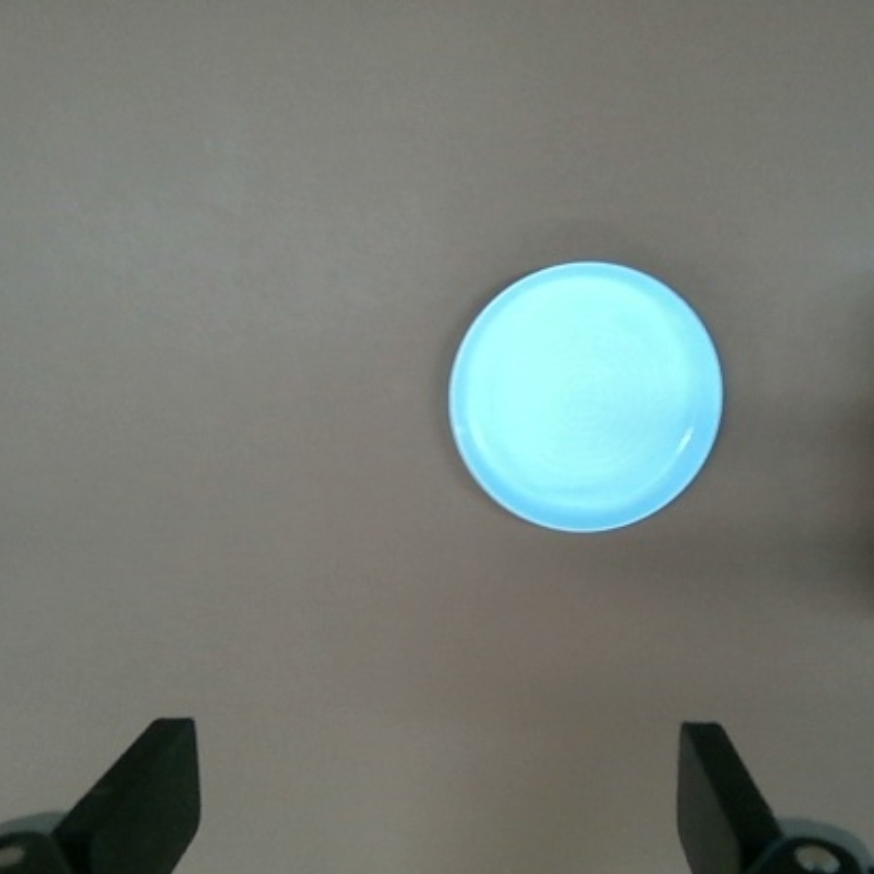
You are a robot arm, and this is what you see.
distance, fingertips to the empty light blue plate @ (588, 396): 43 centimetres.
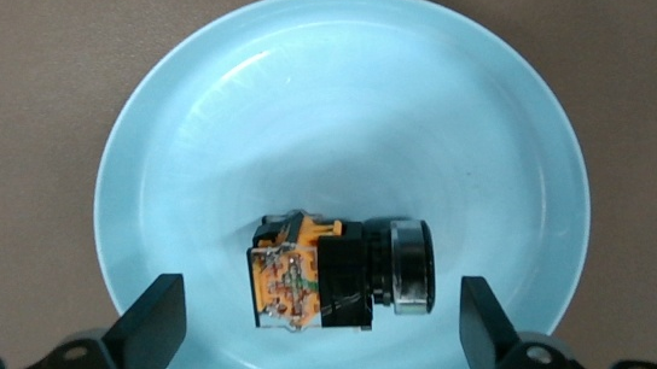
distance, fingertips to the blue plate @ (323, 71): 8 centimetres.
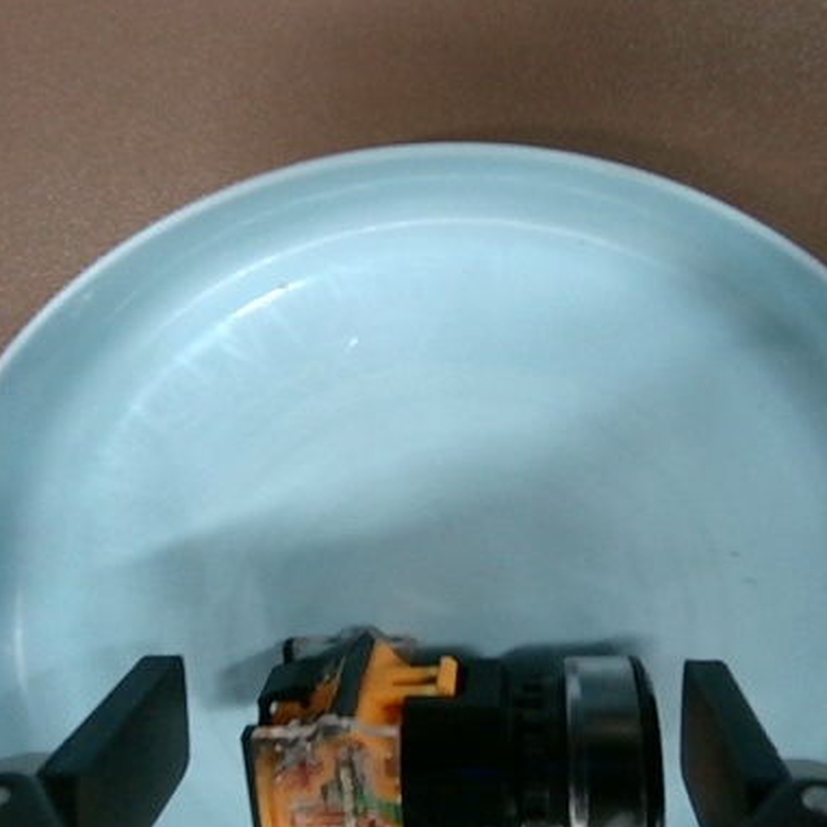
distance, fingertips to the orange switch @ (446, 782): 3 centimetres.
